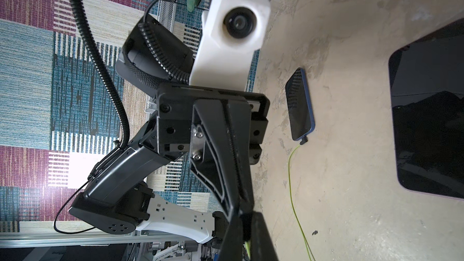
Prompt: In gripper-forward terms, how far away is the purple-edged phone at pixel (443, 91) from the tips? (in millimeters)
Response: approx. 100 mm

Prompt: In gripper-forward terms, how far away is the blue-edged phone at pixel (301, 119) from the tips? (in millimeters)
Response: approx. 282 mm

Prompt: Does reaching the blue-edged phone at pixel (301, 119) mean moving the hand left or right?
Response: right

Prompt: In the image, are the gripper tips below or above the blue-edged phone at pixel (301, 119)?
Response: below

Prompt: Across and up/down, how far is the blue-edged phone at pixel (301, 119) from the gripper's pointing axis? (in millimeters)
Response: 117 mm to the right / 70 mm down

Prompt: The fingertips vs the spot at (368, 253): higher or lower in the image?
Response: higher

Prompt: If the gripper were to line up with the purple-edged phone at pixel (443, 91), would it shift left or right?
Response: right

